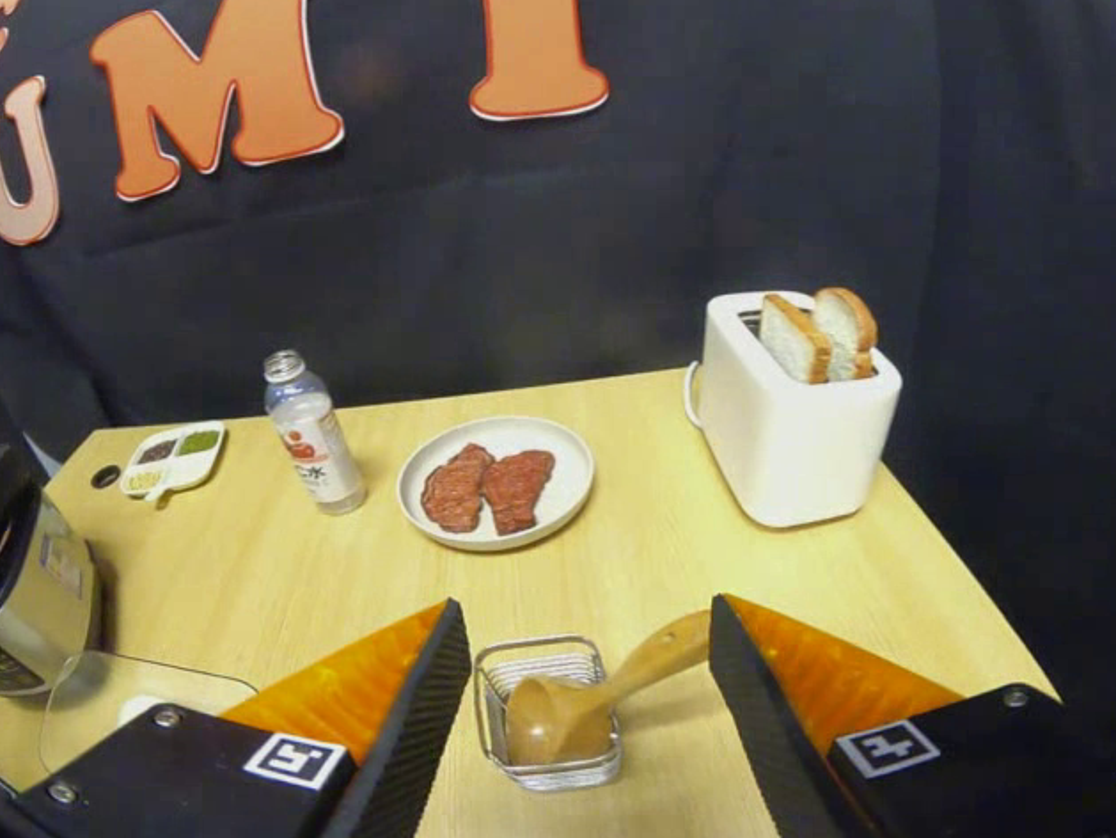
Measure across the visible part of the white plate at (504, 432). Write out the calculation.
Real size: about 19.9 cm
Edge pixels: (397, 493), (593, 474)
Apparent size = sqrt((593 - 397)^2 + (493 - 474)^2) = 197 px
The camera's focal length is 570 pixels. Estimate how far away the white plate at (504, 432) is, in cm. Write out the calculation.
Distance = focal length * real size / apparent size = 570 * 19.9 / 197 = 57.6 cm
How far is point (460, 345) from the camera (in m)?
0.75
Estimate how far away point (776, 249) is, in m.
0.72
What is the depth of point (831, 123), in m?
0.63
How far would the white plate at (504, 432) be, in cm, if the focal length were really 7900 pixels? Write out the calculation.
Distance = focal length * real size / apparent size = 7900 * 19.9 / 197 = 798.0 cm
